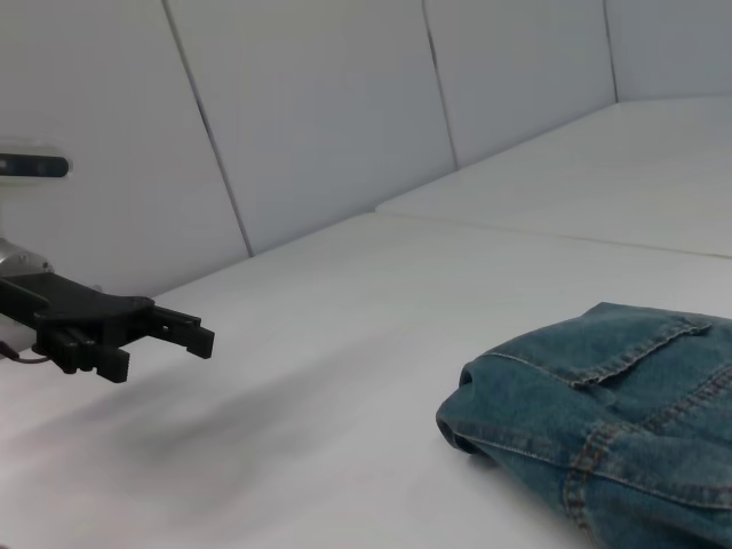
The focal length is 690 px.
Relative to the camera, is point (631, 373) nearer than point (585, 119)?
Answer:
Yes
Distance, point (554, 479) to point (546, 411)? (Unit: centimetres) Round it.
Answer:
About 3 cm
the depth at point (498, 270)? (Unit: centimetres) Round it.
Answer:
About 70 cm
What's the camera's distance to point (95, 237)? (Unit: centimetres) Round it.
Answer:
About 88 cm
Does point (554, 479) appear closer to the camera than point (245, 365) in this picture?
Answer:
Yes
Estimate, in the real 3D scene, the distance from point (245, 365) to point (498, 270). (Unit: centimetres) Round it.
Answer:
About 27 cm
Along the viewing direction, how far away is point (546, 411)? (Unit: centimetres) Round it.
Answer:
About 36 cm
